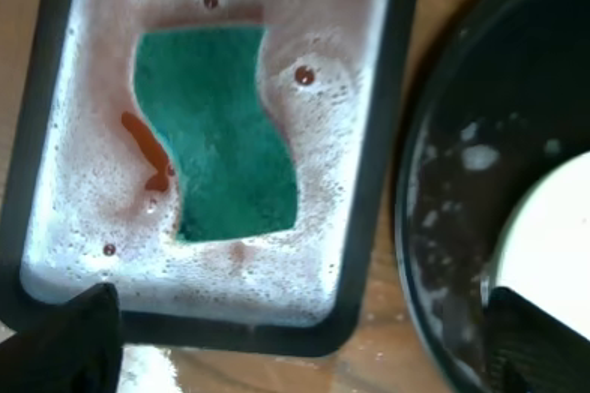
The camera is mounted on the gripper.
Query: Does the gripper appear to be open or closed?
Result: The gripper appears to be open, with its fingers set well apart.
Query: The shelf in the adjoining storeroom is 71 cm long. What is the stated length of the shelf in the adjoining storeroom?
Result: 71 cm
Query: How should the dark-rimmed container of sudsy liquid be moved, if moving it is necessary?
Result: Slowly and level, to avoid spilling.
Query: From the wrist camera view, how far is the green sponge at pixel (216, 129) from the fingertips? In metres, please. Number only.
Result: 0.176
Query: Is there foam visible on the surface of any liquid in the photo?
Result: Yes, there is.
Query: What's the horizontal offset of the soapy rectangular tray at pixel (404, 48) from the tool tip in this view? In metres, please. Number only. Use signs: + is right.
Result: +0.064
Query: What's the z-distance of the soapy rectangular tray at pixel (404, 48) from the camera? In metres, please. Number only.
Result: 0.303
